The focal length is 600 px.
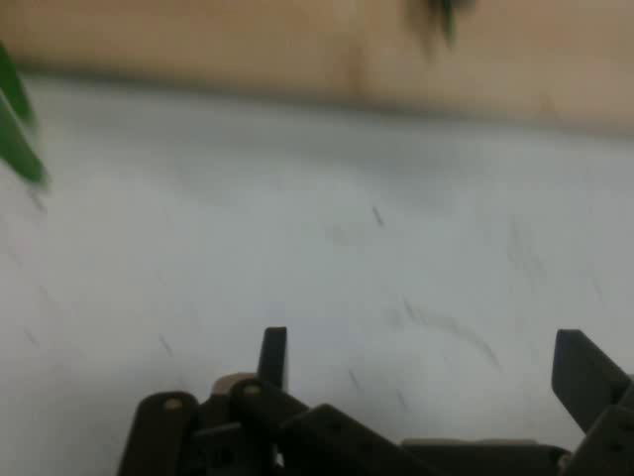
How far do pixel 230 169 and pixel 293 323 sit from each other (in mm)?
79

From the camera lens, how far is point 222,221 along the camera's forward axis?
0.913ft

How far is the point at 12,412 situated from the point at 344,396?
15.9 centimetres

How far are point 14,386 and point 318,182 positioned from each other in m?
0.173

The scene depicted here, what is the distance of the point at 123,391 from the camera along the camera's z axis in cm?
28.8

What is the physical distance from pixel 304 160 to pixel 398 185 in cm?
4.6

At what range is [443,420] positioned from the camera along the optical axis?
293 mm

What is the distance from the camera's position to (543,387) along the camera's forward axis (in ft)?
0.957

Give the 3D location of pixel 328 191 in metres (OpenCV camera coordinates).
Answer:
(0.005, -0.021, 0.280)

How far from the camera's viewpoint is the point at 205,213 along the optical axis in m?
0.278

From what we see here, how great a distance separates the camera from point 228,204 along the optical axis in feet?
0.912

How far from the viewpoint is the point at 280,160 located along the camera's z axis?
279mm

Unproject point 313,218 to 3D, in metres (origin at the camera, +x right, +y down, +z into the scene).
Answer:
(-0.002, -0.009, 0.281)

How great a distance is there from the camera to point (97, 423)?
290 millimetres

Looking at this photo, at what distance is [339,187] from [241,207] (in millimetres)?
47

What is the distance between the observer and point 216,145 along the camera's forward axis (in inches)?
10.87

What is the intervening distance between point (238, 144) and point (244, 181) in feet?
0.058

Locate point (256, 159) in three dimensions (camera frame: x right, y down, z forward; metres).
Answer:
(-0.029, -0.036, 0.278)
